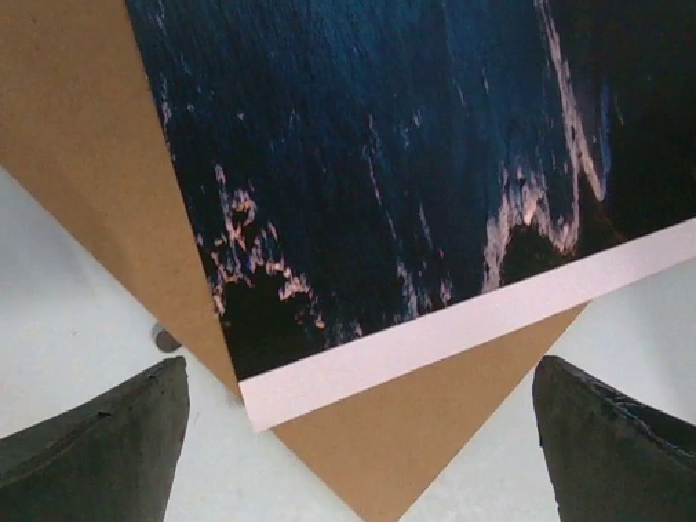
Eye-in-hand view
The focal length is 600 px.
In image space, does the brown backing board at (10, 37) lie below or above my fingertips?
above

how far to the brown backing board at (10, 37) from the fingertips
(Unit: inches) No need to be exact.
approximately 5 in

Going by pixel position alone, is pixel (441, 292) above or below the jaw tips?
above

